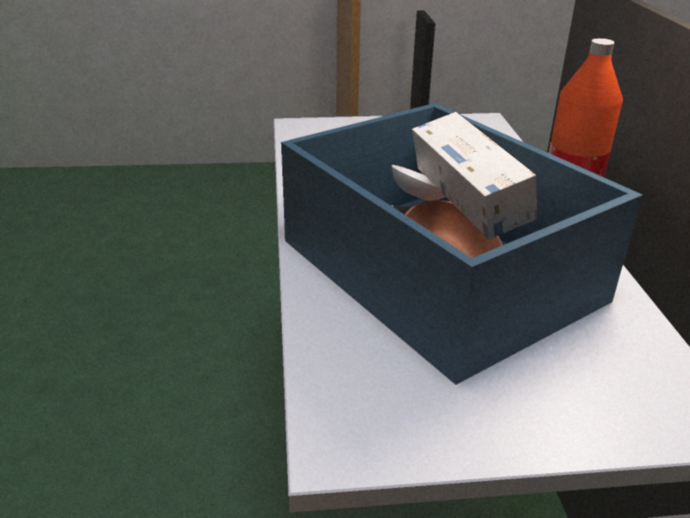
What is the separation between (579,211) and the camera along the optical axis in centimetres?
94.7

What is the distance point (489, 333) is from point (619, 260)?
9.55 inches

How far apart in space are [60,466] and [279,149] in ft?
3.37

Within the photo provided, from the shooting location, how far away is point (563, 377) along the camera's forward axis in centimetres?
83.0

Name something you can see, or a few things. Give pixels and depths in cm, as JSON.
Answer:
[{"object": "box", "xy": [476, 174], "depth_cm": 87.6}]

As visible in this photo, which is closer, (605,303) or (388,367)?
(388,367)

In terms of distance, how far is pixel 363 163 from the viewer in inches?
43.14

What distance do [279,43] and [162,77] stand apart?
0.55 metres

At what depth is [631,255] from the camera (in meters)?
1.28

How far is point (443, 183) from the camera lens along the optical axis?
3.150ft

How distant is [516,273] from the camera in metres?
0.78

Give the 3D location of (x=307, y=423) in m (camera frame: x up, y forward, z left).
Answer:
(-0.184, 0.761, 0.042)

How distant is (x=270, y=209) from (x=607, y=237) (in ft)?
7.08

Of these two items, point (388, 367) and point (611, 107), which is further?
point (611, 107)

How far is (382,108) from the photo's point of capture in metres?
3.21

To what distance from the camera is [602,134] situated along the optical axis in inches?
38.86

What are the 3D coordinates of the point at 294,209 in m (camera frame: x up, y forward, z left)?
(0.075, 1.028, 0.076)

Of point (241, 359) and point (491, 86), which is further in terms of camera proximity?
point (491, 86)
